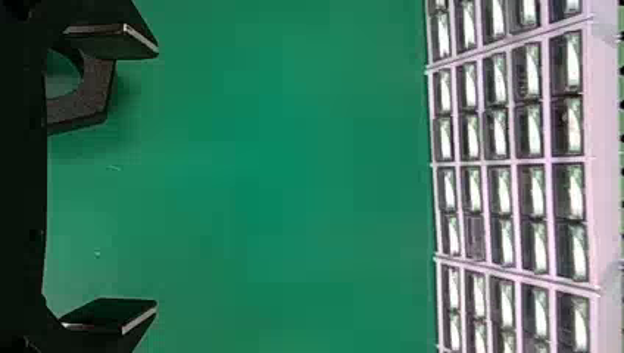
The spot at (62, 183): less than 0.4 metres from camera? Yes.
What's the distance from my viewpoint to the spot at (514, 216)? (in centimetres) 45.2 centimetres.
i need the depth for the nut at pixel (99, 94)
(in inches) 9.4 inches.
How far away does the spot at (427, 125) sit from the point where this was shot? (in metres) 0.549 metres.
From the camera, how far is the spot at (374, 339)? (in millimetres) 462 millimetres.
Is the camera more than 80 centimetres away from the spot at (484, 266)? No.
